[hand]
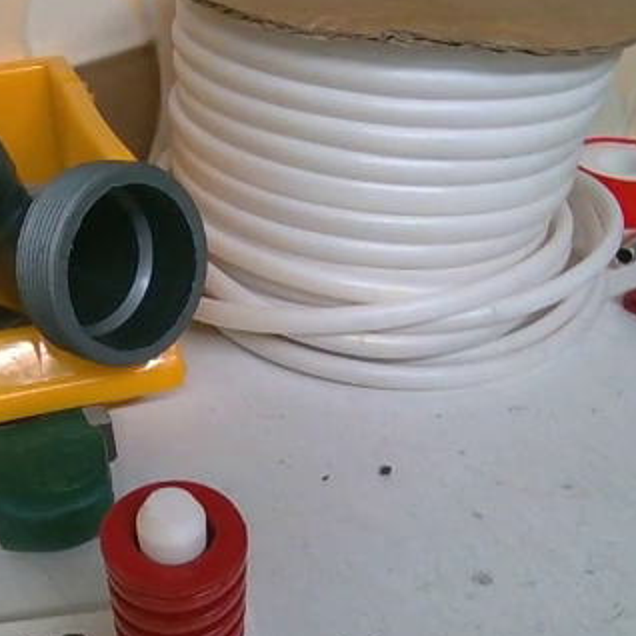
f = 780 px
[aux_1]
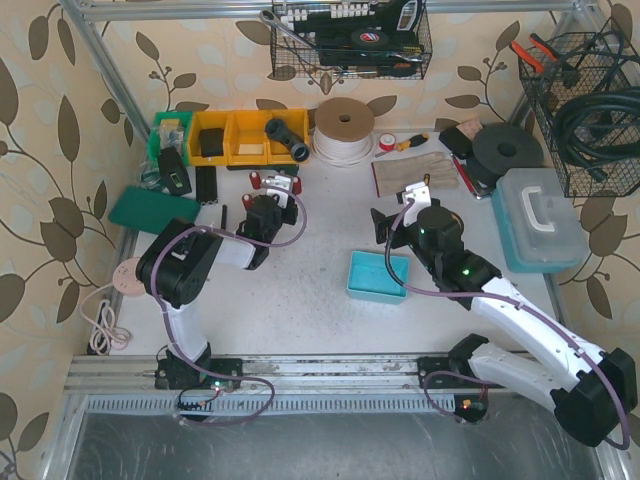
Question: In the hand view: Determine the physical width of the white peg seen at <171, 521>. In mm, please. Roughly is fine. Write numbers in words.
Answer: Thirteen millimetres.

